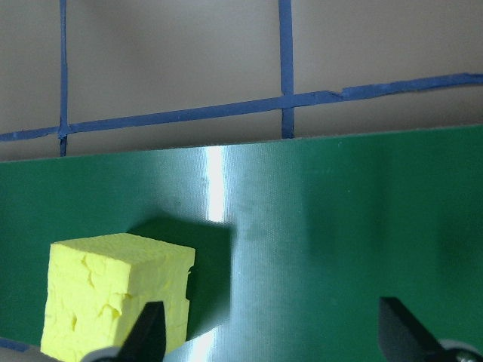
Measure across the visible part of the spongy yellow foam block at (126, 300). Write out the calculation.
Real size ≈ 8.1 cm
Edges: (48, 292), (188, 307)
Size in pixels = sqrt((188 - 48)^2 + (307 - 292)^2) = 141 px
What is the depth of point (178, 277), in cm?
21.2
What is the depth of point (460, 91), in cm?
22.5
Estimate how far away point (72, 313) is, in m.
0.190
